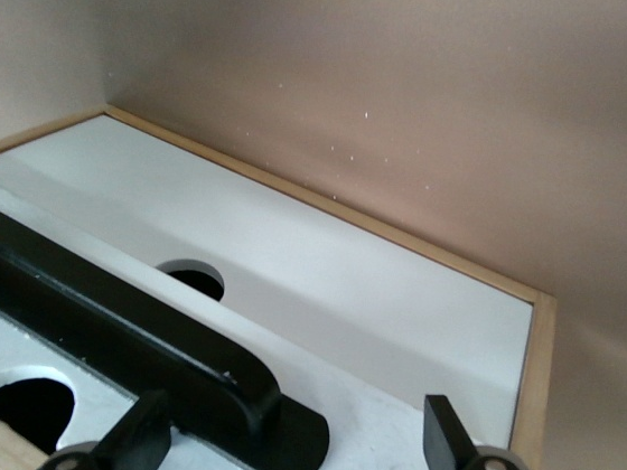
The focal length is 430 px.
Measure the straight-line distance from the panel at [417, 444] to the spot at [296, 250]. Tell me briefly.
Best guess: 12.0 centimetres.
Measure the straight-line distance from the spot at [281, 415] to the spot at [608, 264]. Tell me briefly.
Best guess: 17.9 centimetres.
Measure the straight-line distance from the spot at [34, 0] to the spot at [226, 216]. Tell me briefly.
Best guess: 21.7 centimetres.
